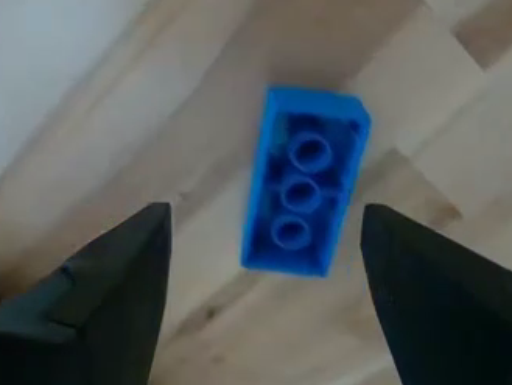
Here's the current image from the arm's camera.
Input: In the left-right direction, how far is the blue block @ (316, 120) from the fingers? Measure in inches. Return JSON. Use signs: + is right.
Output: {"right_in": 0.7}
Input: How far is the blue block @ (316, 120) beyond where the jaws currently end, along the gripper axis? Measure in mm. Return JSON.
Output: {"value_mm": 60}
